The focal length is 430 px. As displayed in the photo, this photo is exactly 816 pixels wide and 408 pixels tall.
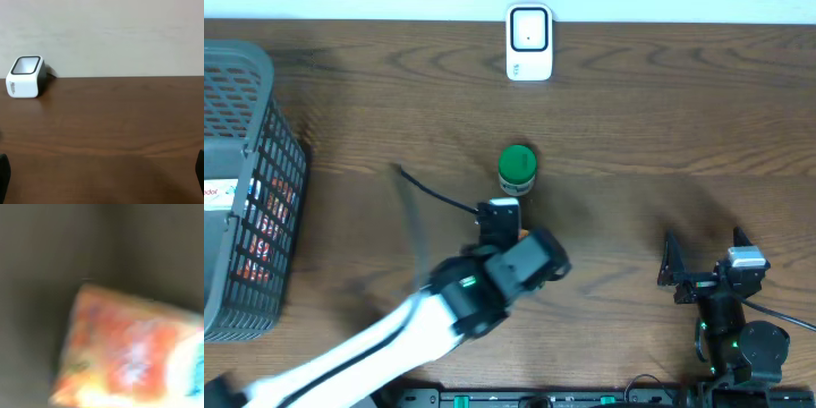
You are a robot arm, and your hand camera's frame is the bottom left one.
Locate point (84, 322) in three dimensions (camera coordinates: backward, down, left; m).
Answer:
(-0.181, 0.007, 0.008)

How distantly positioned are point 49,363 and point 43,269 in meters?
0.047

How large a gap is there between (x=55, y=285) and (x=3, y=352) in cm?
4.2

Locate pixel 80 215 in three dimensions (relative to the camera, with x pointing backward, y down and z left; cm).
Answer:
(-22.4, -4.5, 1.1)

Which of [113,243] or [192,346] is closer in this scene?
[192,346]

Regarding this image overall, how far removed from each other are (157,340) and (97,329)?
0.025 metres

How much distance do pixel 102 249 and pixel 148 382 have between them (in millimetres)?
78

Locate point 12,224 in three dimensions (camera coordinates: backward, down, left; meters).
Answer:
(-0.218, -0.040, 0.045)

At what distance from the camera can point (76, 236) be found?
0.221 metres

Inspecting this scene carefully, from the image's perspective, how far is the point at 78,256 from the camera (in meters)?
0.220

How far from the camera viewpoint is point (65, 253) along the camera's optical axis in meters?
0.219

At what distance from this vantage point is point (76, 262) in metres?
0.219

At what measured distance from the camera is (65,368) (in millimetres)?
178

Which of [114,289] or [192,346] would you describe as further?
[114,289]

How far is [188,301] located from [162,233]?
1.48 inches

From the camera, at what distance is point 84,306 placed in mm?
183

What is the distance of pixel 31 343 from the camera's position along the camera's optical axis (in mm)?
209

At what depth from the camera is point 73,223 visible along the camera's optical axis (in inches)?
8.75

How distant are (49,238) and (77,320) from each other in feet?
0.184

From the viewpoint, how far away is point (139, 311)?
0.182m
